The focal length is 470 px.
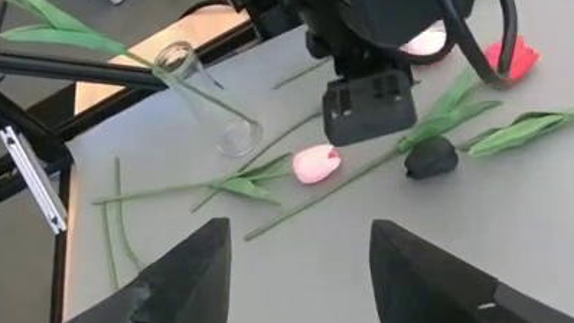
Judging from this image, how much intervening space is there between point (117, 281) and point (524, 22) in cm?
50.8

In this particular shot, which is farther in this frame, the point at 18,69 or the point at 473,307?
the point at 18,69

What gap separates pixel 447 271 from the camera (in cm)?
7.9

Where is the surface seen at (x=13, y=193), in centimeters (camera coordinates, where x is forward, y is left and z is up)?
(67.3, 40.9, -4.8)

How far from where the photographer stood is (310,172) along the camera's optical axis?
0.464 meters

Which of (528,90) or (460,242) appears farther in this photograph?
(528,90)

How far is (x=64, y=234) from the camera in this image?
1.933 ft

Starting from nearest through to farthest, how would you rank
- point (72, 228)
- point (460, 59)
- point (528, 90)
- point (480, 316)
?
point (480, 316)
point (528, 90)
point (460, 59)
point (72, 228)

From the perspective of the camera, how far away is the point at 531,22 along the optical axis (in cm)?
47.2

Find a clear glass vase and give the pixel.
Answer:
(211, 110)

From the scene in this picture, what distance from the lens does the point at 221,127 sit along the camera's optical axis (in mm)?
555

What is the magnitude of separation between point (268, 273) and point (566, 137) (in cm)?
28.4

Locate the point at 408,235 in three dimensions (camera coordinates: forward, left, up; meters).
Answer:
(0.097, -0.025, -0.015)

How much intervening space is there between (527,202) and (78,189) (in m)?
0.529

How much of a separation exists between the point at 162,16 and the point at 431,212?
6.980 feet

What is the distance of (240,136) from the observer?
0.542m

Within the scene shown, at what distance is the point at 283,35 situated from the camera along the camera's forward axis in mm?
603

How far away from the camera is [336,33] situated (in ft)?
0.987
